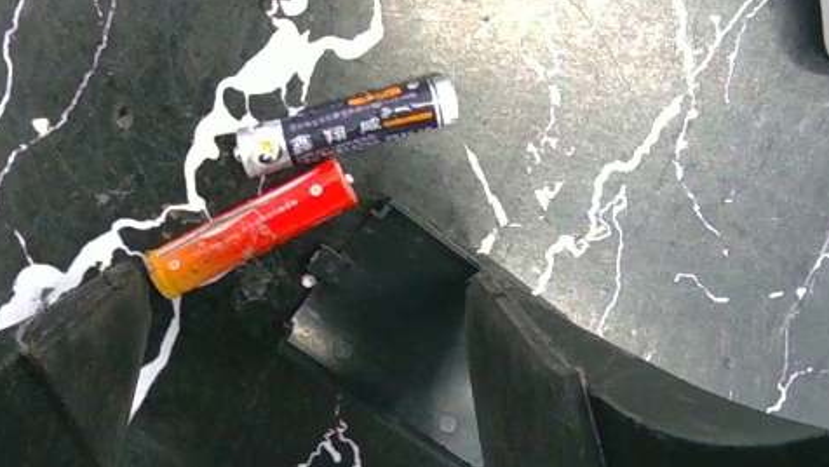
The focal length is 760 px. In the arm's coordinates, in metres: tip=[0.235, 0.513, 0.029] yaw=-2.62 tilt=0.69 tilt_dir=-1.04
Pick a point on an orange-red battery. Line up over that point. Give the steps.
Orange-red battery: pixel (310, 197)
Spot straight below the gripper: (302, 274)
Gap right in the picture ≈ 0.002 m
Gap up in the picture ≈ 0.018 m
Picture right, in the arm's axes = (cos(yaw), sin(yaw)) = (cos(-2.62), sin(-2.62)) = (-0.867, -0.498)
Picture up, in the arm's axes = (-sin(yaw), cos(yaw)) = (0.498, -0.867)
Move = gap right * picture right + gap up * picture up = 0.002 * (-0.867, -0.498) + 0.018 * (0.498, -0.867) = (0.007, -0.017) m
Target = tip + move = (0.235, 0.513) + (0.007, -0.017) = (0.242, 0.496) m
Length of the move = sqrt(0.007^2 + (-0.017)^2) = 0.018 m
Lined up before the move (within 0.02 m)? 0.018 < 0.02, so yes
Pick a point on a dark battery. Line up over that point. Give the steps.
Dark battery: pixel (347, 126)
Spot straight below the gripper: (302, 274)
Gap right in the picture ≈ 0.010 m
Gap up in the picture ≈ 0.031 m
Picture right, in the arm's axes = (cos(yaw), sin(yaw)) = (cos(-2.62), sin(-2.62)) = (-0.867, -0.498)
Picture up, in the arm's axes = (-sin(yaw), cos(yaw)) = (0.498, -0.867)
Move = gap right * picture right + gap up * picture up = 0.010 * (-0.867, -0.498) + 0.031 * (0.498, -0.867) = (0.007, -0.032) m
Target = tip + move = (0.235, 0.513) + (0.007, -0.032) = (0.242, 0.481) m
Length of the move = sqrt(0.007^2 + (-0.032)^2) = 0.033 m
Lined up before the move (within 0.02 m)? 0.033 >= 0.02, so no
